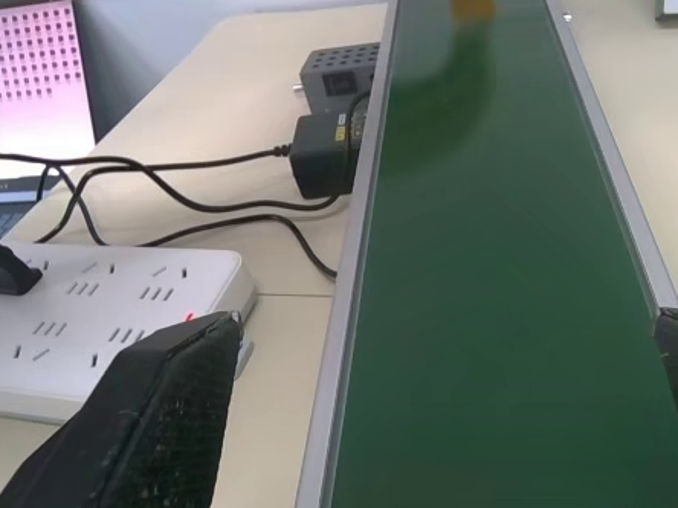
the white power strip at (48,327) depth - 29.9 centimeters
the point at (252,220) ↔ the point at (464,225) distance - 19.3 centimeters
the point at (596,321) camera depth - 15.8 centimeters
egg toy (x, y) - egg toy not found
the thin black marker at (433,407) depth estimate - no thin black marker in view
